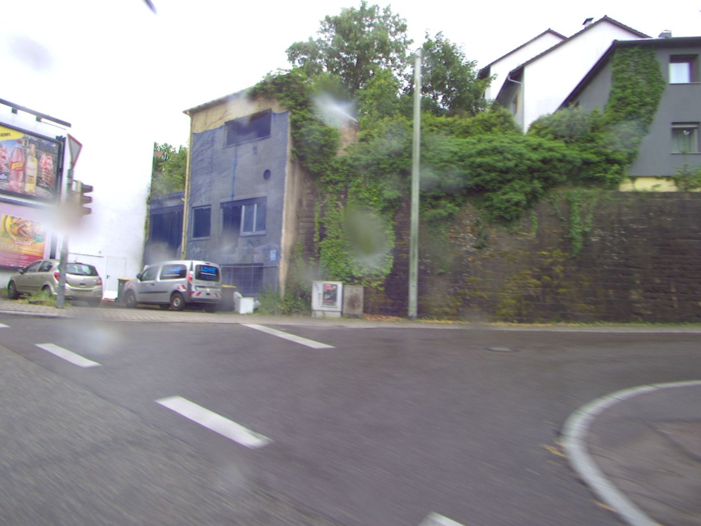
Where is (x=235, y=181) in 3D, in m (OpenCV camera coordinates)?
(-5.32, -3.62, 19.70)

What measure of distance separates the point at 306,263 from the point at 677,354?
12.5 metres

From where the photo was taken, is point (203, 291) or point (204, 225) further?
point (204, 225)

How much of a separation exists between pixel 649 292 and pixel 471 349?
11457 mm

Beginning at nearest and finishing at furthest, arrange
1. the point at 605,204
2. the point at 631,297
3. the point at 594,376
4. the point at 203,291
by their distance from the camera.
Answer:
1. the point at 594,376
2. the point at 203,291
3. the point at 631,297
4. the point at 605,204

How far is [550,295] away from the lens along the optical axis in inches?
670

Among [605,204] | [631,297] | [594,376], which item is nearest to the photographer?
[594,376]

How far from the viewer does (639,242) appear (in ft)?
57.0

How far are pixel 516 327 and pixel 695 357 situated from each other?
7.25 metres

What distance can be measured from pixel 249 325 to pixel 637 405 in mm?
8305

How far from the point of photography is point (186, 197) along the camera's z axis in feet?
69.8

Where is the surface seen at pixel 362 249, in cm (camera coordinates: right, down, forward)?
(46, -53, 1807)

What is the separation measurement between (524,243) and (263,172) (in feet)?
36.7

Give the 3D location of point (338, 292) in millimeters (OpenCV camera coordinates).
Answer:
(-505, 1085, 16778)

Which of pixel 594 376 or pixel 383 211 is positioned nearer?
pixel 594 376

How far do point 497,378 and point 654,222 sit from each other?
14.7 metres

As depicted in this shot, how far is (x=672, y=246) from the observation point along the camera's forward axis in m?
17.2

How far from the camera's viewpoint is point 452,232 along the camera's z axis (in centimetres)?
1797

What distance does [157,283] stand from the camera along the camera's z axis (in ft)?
50.7

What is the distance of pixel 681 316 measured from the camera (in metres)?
16.4

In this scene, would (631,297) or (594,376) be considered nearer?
(594,376)

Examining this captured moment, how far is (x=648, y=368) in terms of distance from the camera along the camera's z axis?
7.55 m

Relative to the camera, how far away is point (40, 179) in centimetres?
1853
